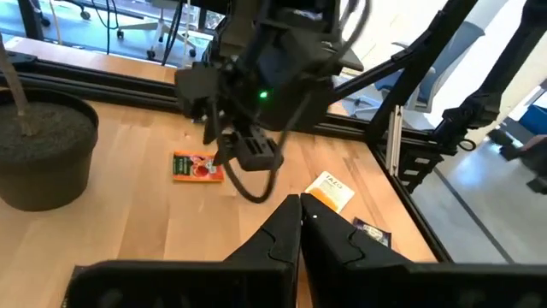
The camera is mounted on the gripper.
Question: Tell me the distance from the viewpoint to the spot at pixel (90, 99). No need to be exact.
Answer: I'd say 0.48 m.

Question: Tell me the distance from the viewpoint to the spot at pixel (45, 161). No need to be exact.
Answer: I'd say 0.26 m.

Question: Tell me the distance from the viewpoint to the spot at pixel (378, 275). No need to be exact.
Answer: I'd say 0.05 m.

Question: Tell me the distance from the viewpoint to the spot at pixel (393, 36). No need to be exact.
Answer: I'd say 2.71 m.

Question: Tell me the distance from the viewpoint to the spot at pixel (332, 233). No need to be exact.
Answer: I'd say 0.07 m.

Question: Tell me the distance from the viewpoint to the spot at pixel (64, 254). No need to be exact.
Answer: I'd say 0.29 m.

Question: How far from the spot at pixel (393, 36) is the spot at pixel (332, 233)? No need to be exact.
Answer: About 3.12 m.

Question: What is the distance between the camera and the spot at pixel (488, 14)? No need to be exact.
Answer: 2.45 m.

